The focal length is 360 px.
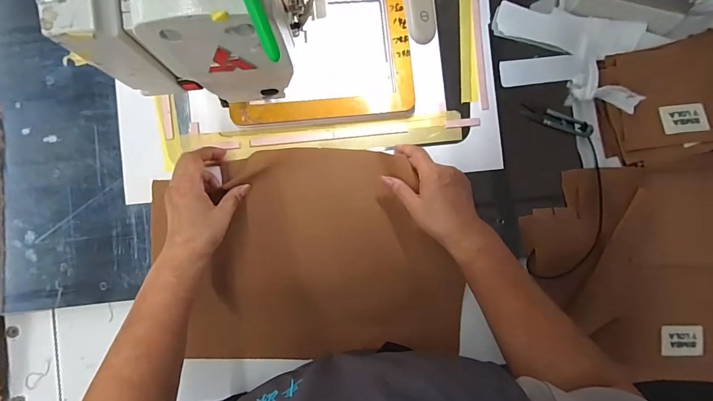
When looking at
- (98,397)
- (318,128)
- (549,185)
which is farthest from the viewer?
(549,185)

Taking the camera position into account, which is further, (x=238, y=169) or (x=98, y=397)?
(x=238, y=169)

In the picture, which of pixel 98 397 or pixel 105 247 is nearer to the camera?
pixel 98 397

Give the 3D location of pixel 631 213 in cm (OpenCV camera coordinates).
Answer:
(38.9, 1.9, 51.5)

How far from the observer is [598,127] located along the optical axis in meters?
0.532

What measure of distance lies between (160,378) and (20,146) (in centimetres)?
35.6

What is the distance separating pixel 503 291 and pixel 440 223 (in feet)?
0.322

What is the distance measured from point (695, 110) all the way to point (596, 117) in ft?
0.432

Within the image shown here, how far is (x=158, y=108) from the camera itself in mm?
470

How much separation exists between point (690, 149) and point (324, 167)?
51.4 centimetres

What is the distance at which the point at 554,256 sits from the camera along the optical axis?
0.492 m

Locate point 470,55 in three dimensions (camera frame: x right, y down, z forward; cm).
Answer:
(15.9, -20.3, 50.7)

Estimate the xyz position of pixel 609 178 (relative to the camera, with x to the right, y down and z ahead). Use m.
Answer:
(0.359, -0.032, 0.515)

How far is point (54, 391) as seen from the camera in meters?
0.473

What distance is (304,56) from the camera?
49.1 centimetres

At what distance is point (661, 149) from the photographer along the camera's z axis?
20.29 inches

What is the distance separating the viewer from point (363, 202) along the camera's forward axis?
48.1 cm

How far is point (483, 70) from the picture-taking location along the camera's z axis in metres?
0.508

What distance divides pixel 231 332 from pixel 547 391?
0.373 m

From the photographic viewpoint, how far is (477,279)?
0.402 meters

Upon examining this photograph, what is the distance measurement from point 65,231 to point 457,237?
487 millimetres

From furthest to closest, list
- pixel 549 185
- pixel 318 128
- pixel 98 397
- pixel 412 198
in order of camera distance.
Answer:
pixel 549 185, pixel 318 128, pixel 412 198, pixel 98 397
